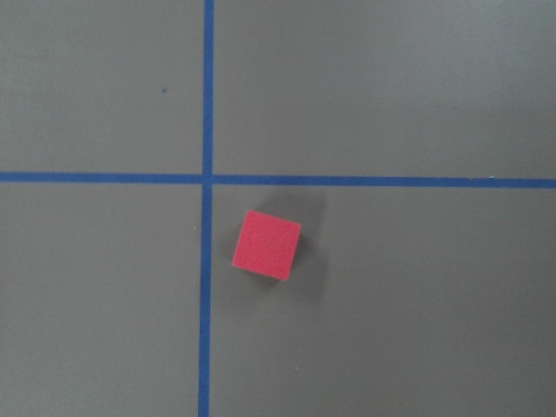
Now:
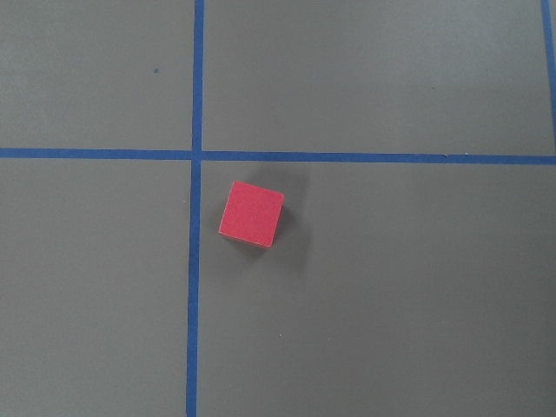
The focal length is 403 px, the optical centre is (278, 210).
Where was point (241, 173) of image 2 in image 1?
[255, 197]
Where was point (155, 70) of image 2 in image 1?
[165, 89]
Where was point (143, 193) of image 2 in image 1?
[152, 219]
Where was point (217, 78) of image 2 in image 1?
[229, 97]
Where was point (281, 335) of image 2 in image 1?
[296, 368]
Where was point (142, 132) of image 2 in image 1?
[150, 154]
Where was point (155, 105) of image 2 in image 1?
[164, 126]
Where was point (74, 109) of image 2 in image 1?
[79, 130]
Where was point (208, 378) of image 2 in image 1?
[220, 413]
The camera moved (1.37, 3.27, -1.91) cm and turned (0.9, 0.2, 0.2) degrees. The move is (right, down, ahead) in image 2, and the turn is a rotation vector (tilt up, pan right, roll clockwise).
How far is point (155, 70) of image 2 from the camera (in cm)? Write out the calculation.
In image 1: (165, 89)
Lens distortion: small
Without the rotation = (165, 89) rotated by (-0.9, -0.2, -0.2) degrees = (164, 96)
Parallax in y = 96 - 70 = 26 px
Pixels from centre = 96 - 210 = -114 px
Depth = (focal length * move down - pixels from centre * move ahead) / parallax = (403 * 3.27 - (-114) * (-1.91)) / 26 = (1317.81 - 217.74) / 26 = 1100.07 / 26 = 42.3 cm
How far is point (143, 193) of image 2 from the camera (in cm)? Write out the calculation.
In image 1: (152, 219)
Lens distortion: small
Without the rotation = (152, 219) rotated by (-0.9, -0.2, -0.2) degrees = (150, 226)
Parallax in y = 226 - 193 = 33 px
Pixels from centre = 226 - 210 = 16 px
Depth = (focal length * move down - pixels from centre * move ahead) / parallax = (403 * 3.27 - 16 * (-1.91)) / 33 = (1317.81 - (-30.56)) / 33 = 1348.37 / 33 = 40.9 cm
